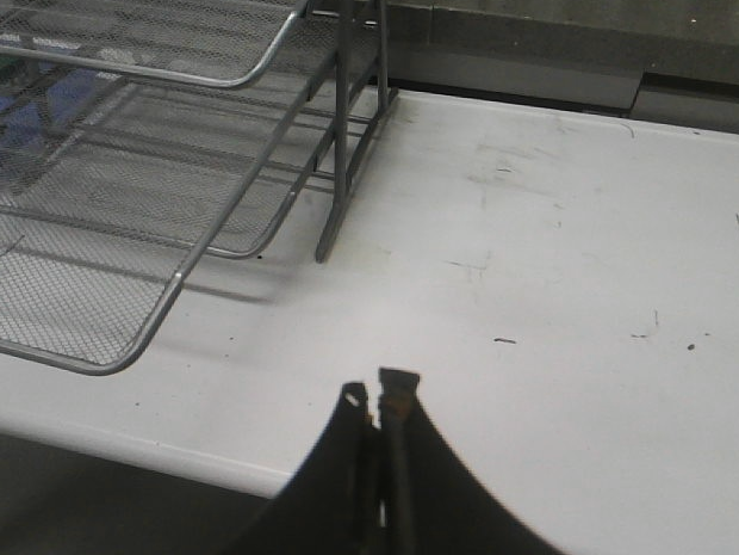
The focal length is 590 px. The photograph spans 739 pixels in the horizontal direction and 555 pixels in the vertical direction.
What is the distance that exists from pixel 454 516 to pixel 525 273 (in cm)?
41.2

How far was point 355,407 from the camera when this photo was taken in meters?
0.101

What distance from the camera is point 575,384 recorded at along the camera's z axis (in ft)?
1.282

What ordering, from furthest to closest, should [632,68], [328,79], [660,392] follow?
[632,68] > [328,79] > [660,392]

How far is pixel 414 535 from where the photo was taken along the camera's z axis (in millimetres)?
66

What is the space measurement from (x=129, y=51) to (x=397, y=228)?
0.239 meters

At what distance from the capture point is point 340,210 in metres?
0.492

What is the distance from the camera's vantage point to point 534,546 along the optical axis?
0.064m

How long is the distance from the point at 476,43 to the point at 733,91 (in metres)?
0.263

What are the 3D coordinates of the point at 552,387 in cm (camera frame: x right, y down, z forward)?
(12.0, 7.2, 38.9)

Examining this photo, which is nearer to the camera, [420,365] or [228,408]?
[228,408]

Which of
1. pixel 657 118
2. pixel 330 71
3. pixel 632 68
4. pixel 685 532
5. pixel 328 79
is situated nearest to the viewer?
pixel 685 532

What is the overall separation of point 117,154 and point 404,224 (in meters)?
0.276

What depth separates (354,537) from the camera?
0.068 meters

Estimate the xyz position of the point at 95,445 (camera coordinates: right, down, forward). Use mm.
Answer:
(-162, 99, 352)

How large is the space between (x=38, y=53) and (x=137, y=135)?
196mm

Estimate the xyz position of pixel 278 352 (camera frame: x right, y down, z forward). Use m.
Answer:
(-0.062, 0.051, 0.401)

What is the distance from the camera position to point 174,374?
385mm

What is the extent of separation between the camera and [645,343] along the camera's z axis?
1.371 ft

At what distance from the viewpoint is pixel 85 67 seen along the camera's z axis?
361 millimetres

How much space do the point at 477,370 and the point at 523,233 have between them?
155 millimetres

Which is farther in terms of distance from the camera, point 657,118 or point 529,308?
point 657,118

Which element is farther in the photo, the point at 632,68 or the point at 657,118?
the point at 657,118
